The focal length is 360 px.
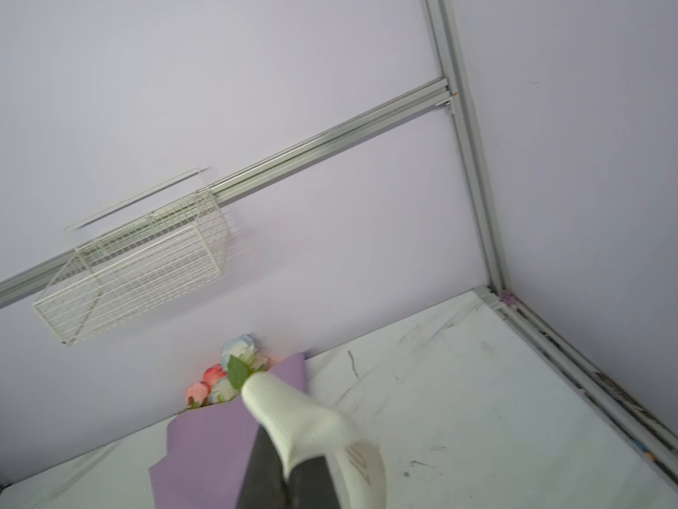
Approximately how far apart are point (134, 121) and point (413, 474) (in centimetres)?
64.3

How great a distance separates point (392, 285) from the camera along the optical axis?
2.537ft

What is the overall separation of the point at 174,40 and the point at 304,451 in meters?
0.59

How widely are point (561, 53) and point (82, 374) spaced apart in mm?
942

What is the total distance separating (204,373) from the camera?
761mm

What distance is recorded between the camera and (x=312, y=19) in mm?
532

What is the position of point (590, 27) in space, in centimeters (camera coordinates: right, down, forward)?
(24.4, -21.2, 38.2)

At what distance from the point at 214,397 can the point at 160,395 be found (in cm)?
17.7

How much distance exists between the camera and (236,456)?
0.58 m

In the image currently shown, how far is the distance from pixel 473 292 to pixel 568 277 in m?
0.20

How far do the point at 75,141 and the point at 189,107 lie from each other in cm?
19.7

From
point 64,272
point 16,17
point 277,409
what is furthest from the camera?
point 64,272

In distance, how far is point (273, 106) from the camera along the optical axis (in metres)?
0.57

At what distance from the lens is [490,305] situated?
0.76 meters

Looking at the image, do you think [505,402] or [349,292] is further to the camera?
[349,292]

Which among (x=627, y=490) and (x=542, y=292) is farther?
(x=542, y=292)

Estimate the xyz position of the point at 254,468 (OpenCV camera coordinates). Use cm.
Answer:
(-1.8, 4.0, 7.5)

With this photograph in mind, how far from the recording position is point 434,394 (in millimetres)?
630

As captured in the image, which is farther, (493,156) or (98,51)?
(493,156)

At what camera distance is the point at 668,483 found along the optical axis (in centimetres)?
47.0

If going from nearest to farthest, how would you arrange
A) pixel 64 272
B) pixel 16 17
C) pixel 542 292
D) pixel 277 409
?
pixel 277 409, pixel 16 17, pixel 64 272, pixel 542 292

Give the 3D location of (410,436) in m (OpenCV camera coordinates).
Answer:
(0.098, 0.249, 0.585)

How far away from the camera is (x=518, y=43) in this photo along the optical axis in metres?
0.47
